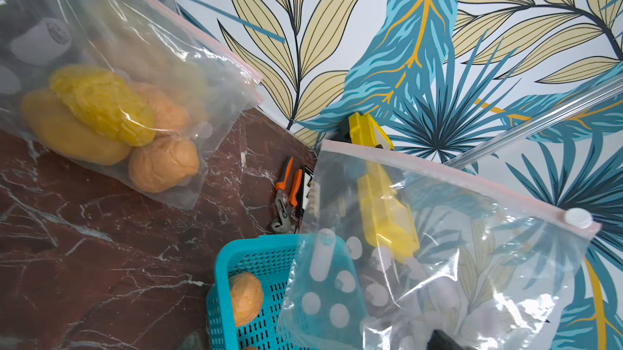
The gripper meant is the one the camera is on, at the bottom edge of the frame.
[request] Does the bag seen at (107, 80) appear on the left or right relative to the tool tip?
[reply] left
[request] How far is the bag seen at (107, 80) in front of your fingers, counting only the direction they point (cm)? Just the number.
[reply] 19.5
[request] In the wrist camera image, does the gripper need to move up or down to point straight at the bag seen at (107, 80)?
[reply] up
